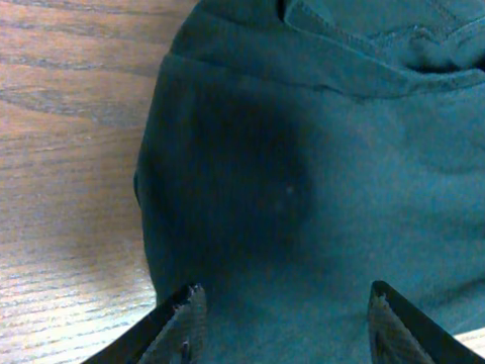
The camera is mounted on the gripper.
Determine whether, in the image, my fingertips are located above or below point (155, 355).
Above.
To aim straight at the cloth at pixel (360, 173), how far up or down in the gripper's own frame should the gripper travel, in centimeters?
Up by 0.5 cm.
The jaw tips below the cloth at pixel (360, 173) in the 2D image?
Yes.
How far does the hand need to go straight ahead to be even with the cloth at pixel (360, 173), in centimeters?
About 7.6 cm.
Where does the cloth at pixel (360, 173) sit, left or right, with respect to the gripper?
Right.
